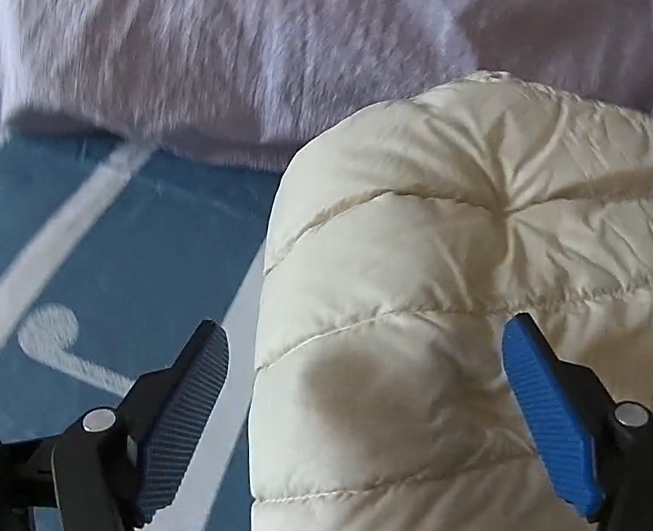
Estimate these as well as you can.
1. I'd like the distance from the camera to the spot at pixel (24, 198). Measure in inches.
10.3 inches.
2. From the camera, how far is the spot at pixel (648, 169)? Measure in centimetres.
15.8 centimetres.
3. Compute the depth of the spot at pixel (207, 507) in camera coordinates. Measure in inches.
6.6 inches.
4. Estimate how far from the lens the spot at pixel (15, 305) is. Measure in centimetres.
21.1 centimetres.
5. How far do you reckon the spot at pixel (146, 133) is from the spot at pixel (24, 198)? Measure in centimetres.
9.8 centimetres.
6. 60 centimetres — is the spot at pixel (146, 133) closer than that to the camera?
Yes.
